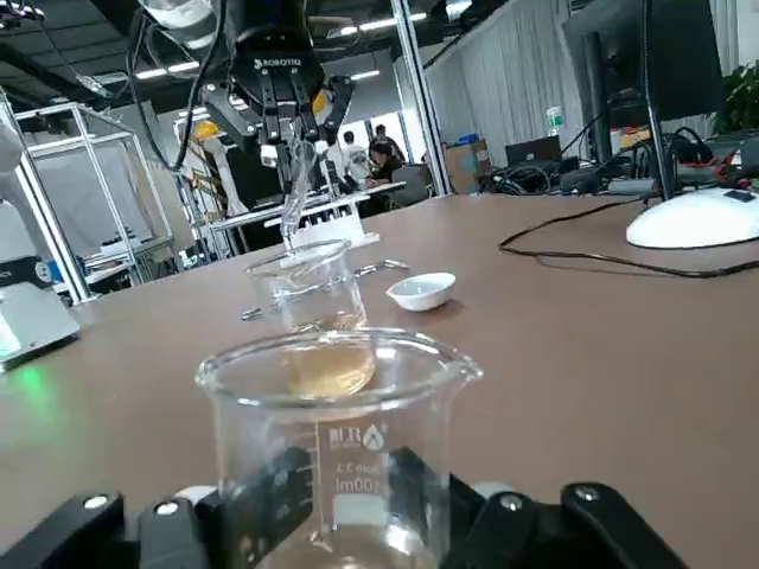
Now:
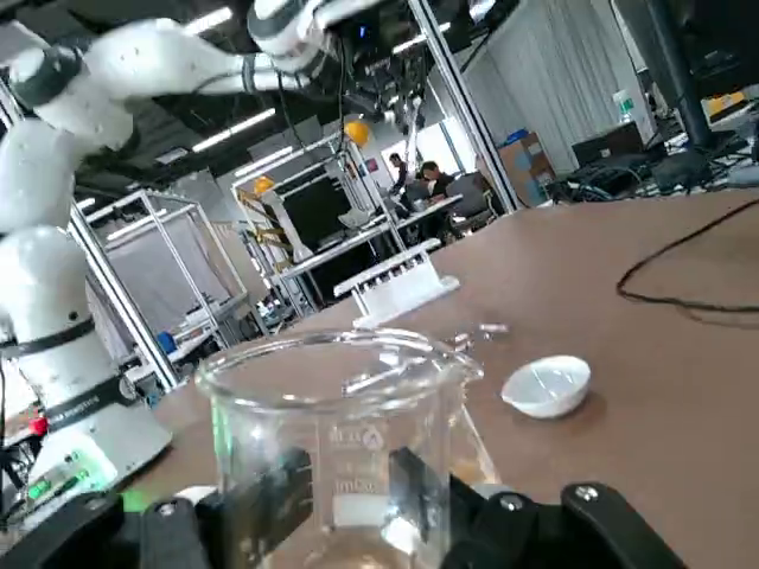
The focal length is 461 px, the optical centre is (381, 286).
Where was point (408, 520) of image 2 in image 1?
moved
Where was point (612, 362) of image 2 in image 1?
[477, 285]
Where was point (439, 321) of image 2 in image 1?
[354, 261]
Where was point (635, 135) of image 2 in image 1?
[556, 146]
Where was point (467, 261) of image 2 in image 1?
[392, 224]
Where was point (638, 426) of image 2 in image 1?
[478, 316]
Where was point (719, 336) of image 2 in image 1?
[554, 273]
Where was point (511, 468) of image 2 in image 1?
hidden
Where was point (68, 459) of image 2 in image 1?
out of view
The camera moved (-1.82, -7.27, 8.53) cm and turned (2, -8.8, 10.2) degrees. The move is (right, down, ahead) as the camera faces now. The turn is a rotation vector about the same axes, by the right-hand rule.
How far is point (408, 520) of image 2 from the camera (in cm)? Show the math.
Match in image 1: it moved, so can't triangulate
Depth ≈ 10.1 cm
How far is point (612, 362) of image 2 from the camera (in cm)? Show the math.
Match in image 1: (477, 285)
Lens distortion: small
Without the rotation = (477, 285) rotated by (-2, 8.8, -10.2) degrees = (553, 277)
Parallax in y = 277 − 362 = -85 px
Pixels from centre = 277 − 286 = -9 px
Depth = (focal length × move down − pixels from centre × move ahead) ÷ parallax = (461 × (-7.27) − (-9) × 8.53) ÷ (-85) = (-3351.47 − (-76.77)) ÷ (-85) = -3274.7 ÷ (-85) = 38.5 cm
